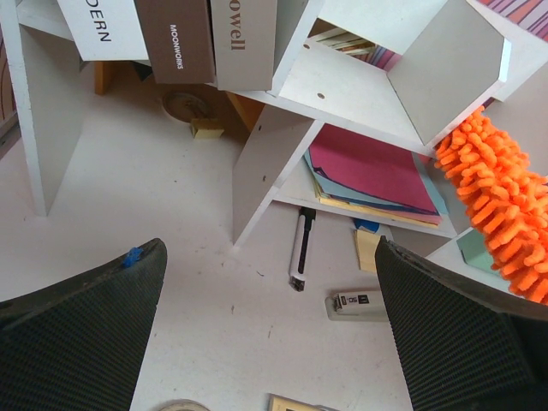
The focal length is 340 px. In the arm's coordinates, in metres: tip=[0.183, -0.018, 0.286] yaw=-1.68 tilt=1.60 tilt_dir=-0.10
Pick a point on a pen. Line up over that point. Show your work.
Pen: at (306, 214)
Going straight down, the gripper lands at: (162, 388)
Offset right in the picture ≈ 0.176 m
Offset up in the picture ≈ 0.276 m
Picture right, in the arm's axes = (cos(yaw), sin(yaw)) = (cos(-1.68), sin(-1.68)) = (-0.109, -0.994)
Picture up, in the arm's axes = (-sin(yaw), cos(yaw)) = (0.994, -0.109)
Move = offset right × picture right + offset up × picture up = 0.176 × (-0.109, -0.994) + 0.276 × (0.994, -0.109) = (0.255, -0.205) m
New position = tip + move = (0.183, -0.018) + (0.255, -0.205) = (0.438, -0.223) m
Distance to move = √(0.255² + (-0.205)²) = 0.327 m
Lined up to begin with (within 0.02 m)? 0.327 ≥ 0.02, so no
